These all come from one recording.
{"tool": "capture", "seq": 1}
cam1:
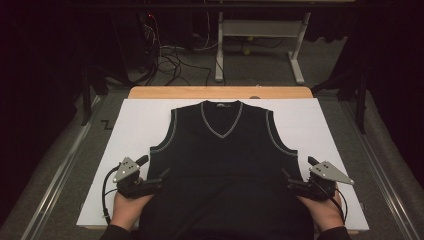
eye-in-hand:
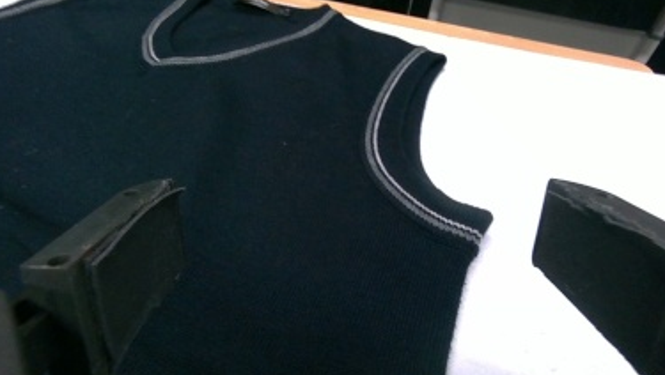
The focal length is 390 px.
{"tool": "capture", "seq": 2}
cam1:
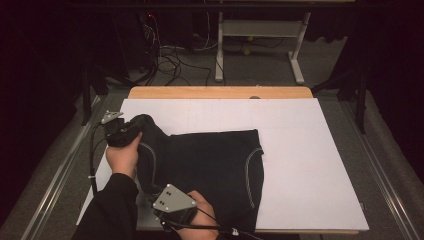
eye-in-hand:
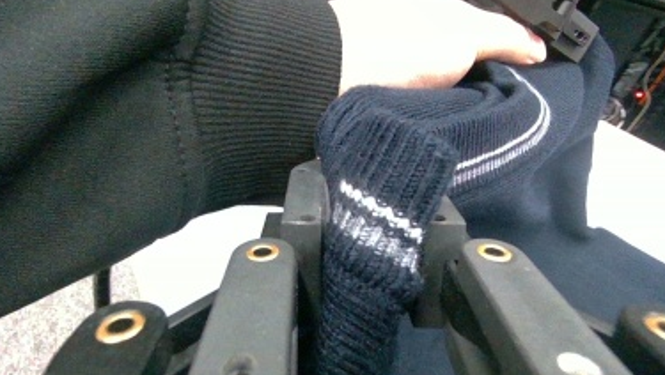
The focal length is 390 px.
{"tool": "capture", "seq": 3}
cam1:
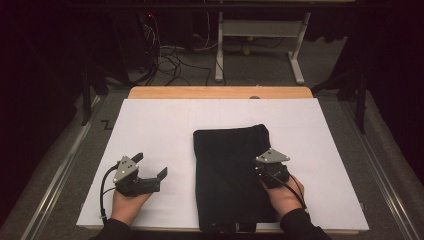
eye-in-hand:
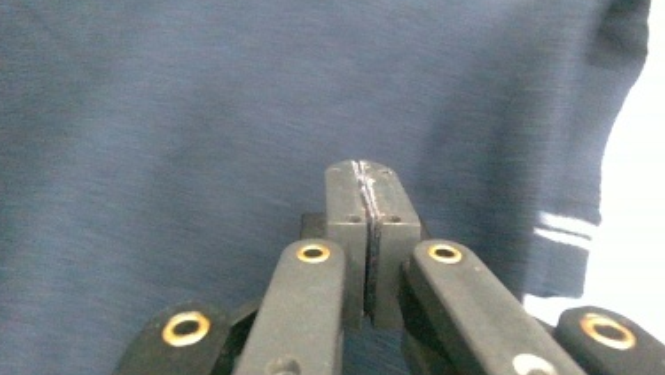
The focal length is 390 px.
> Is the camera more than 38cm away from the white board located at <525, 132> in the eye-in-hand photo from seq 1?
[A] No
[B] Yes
[A]
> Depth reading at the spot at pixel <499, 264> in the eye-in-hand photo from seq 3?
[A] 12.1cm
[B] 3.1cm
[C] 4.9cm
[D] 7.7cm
[A]
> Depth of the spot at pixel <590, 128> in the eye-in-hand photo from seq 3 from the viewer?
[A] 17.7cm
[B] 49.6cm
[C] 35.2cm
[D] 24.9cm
[A]
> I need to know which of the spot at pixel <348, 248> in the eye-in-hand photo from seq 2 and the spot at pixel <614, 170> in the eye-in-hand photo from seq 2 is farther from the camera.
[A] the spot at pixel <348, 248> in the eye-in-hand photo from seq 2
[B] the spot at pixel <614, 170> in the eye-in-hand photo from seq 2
[B]
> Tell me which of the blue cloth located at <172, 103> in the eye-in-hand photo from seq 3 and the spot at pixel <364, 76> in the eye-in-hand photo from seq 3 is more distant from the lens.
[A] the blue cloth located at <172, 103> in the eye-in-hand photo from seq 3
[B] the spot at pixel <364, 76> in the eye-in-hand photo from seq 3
[B]
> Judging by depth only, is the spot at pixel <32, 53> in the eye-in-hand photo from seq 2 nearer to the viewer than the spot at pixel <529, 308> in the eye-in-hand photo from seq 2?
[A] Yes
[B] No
[B]
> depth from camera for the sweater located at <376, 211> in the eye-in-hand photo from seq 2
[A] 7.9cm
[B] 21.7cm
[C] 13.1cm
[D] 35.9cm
[A]
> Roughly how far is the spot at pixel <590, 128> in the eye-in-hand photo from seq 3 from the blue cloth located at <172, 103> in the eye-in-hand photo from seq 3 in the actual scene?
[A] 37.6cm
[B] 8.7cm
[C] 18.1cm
[C]
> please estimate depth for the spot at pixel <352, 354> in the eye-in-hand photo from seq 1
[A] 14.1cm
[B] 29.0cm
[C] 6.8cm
[A]
